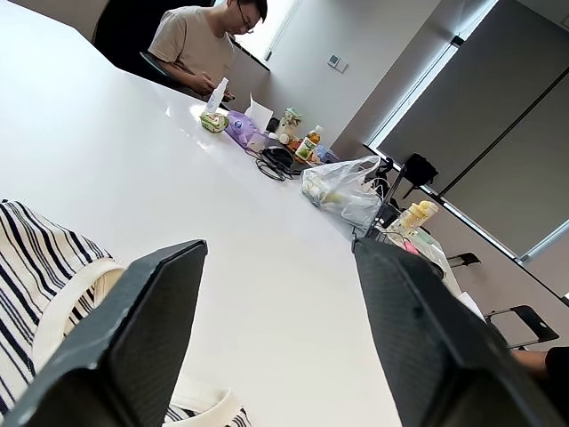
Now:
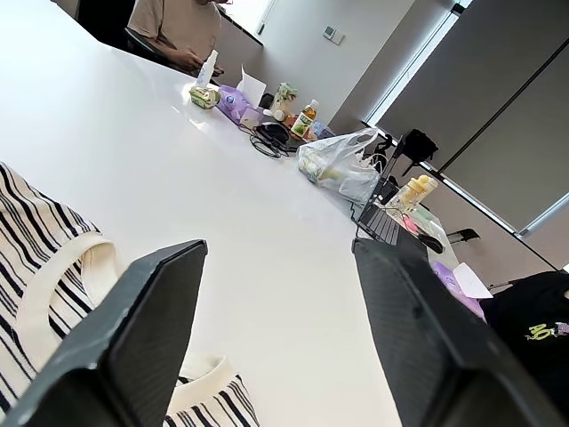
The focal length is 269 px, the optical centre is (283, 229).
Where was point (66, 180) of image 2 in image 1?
[81, 204]
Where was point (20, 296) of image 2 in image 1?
[37, 324]
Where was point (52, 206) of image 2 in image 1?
[67, 234]
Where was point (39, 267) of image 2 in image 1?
[55, 294]
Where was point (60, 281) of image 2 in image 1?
[75, 309]
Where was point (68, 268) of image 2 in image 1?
[81, 295]
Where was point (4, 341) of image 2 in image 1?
[18, 369]
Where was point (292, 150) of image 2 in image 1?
[296, 173]
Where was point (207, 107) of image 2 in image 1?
[216, 131]
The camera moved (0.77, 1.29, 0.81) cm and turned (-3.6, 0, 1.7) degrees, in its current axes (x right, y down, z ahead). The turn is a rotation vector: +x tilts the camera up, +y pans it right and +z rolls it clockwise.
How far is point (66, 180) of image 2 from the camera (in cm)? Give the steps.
In image 1: (81, 204)
Lens distortion: small
With the camera's turn undone = (81, 204) rotated by (3.6, 0, -1.7) degrees = (79, 193)
Disparity in x = 79 - 66 = 13 px
Pixels from centre = 79 - 283 = -204 px
Depth = (focal length * move right - pixels from centre * move ahead) / disparity = (269 * 0.77 - (-204) * 0.81) / 13 = (207.13 - (-165.24)) / 13 = 372.37 / 13 = 28.6 cm
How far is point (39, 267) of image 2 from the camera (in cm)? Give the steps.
In image 1: (55, 294)
Lens distortion: small
With the camera's turn undone = (55, 294) rotated by (3.6, 0, -1.7) degrees = (60, 283)
Disparity in x = 60 - 39 = 21 px
Pixels from centre = 60 - 283 = -223 px
Depth = (focal length * move right - pixels from centre * move ahead) / disparity = (269 * 0.77 - (-223) * 0.81) / 21 = (207.13 - (-180.63)) / 21 = 387.76 / 21 = 18.5 cm
